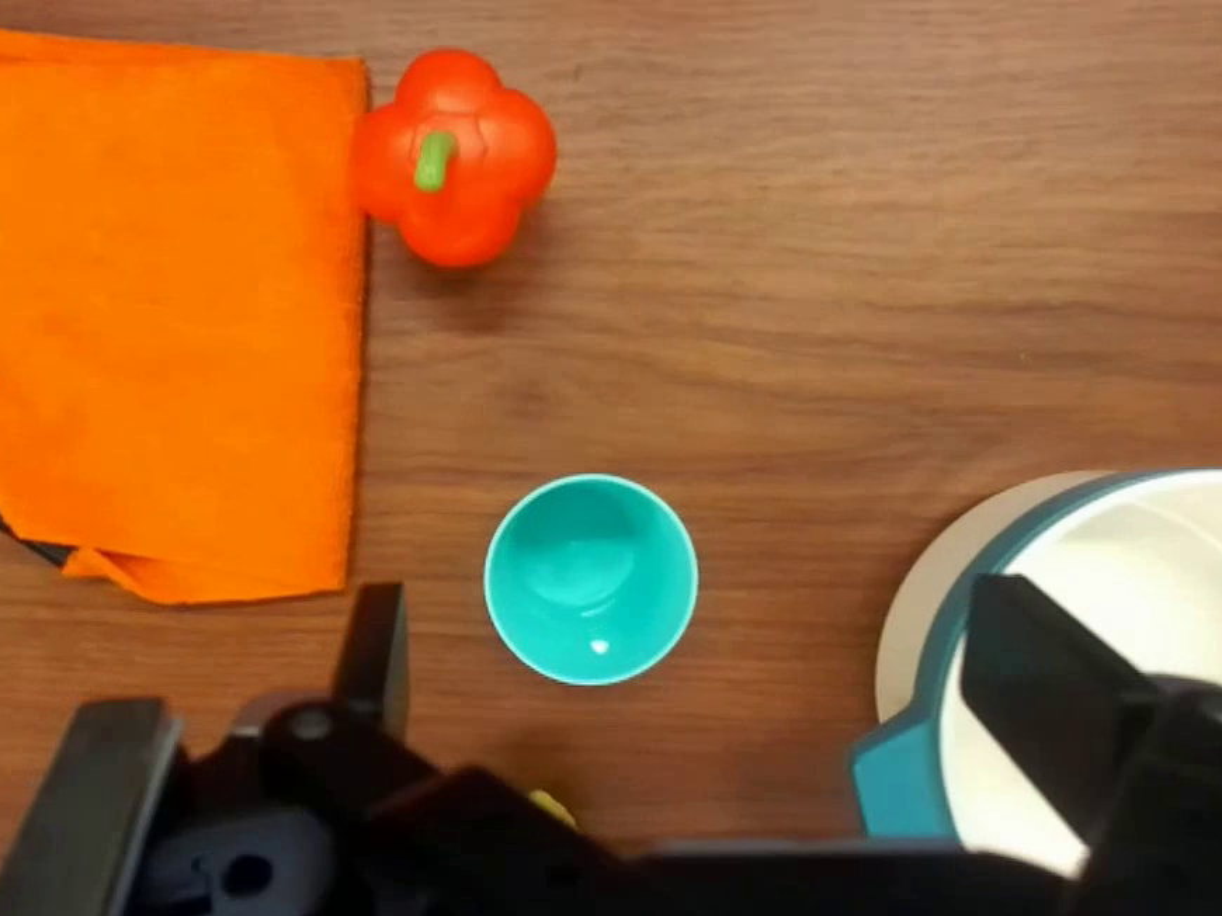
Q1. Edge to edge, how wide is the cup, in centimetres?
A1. 6.1 cm

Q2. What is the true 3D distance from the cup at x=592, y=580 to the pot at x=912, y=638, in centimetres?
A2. 9.1 cm

